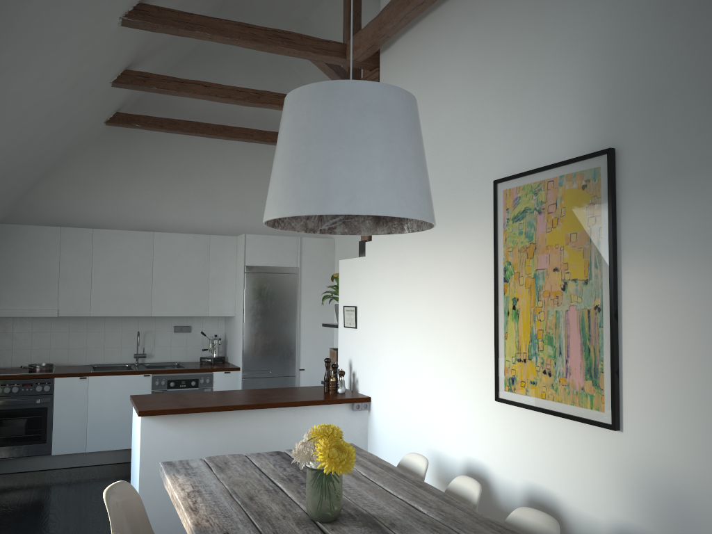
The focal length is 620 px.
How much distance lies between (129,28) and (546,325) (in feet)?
11.8

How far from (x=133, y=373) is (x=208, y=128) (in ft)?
9.13

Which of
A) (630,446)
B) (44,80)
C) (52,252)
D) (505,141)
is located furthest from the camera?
(52,252)

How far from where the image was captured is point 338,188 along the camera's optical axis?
85.5 inches

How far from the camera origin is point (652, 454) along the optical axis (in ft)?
7.89

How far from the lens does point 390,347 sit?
444 cm

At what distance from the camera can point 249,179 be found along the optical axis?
755cm

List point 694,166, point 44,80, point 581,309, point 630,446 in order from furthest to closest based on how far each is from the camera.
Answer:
1. point 44,80
2. point 581,309
3. point 630,446
4. point 694,166

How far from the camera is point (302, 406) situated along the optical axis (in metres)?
4.48

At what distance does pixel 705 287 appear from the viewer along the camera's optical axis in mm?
2225

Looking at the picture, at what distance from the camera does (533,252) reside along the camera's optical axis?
9.93 ft

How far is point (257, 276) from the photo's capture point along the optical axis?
673 cm

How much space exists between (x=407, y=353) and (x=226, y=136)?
12.9ft

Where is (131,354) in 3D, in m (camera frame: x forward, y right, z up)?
(6.90, -2.52, -0.98)

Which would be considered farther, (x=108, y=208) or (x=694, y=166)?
(x=108, y=208)

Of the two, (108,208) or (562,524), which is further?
(108,208)

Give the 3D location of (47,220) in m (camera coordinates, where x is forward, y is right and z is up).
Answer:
(6.62, -3.31, 0.50)

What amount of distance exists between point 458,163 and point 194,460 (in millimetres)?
2268

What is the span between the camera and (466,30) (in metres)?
3.68

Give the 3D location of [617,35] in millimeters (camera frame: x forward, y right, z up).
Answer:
(2629, 1116, 986)

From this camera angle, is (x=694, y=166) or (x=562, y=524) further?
(x=562, y=524)

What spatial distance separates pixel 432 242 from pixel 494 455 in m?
1.36

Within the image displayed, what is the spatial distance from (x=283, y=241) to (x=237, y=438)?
2975mm
